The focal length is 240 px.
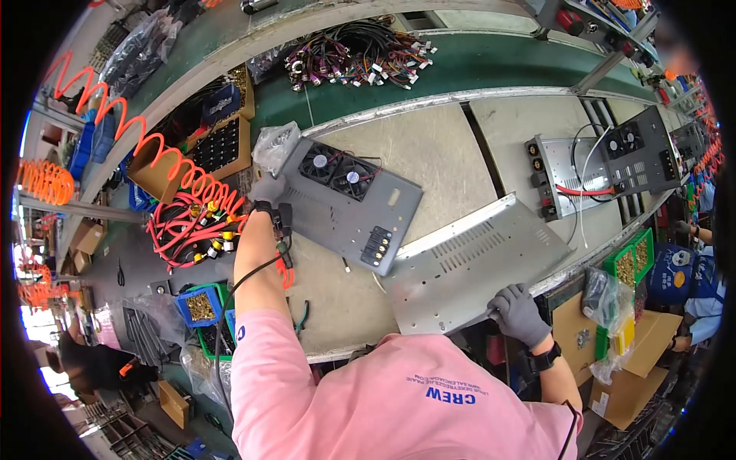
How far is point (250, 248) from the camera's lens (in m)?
0.341

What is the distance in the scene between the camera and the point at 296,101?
667 millimetres

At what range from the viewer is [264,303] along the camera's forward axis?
0.845ft

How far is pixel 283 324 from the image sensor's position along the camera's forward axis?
246 mm

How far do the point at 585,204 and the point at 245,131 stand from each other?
3.898ft

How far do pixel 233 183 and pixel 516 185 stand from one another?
0.876 meters

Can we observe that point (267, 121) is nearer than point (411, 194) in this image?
No

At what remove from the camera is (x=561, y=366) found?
26.8 cm

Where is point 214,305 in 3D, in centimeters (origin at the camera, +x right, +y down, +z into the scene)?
(-44.4, 22.1, 52.3)

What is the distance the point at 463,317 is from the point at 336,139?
0.563 m

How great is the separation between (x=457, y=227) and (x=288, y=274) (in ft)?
1.531

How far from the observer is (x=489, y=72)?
631 millimetres

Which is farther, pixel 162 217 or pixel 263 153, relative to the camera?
pixel 162 217

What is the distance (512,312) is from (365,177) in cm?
46.0

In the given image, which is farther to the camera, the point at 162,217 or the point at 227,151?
the point at 162,217

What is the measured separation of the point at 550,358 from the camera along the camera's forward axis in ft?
0.946

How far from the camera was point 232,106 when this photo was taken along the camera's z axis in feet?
1.901

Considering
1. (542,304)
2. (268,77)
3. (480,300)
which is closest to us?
(480,300)

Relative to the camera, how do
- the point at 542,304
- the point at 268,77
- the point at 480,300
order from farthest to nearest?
1. the point at 268,77
2. the point at 542,304
3. the point at 480,300

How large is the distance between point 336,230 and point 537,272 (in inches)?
19.29

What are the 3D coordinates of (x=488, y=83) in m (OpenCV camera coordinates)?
(0.399, -0.497, 0.634)

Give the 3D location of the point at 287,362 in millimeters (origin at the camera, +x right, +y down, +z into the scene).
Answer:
(-87, 139, 199)

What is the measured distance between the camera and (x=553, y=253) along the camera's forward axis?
17.00 inches
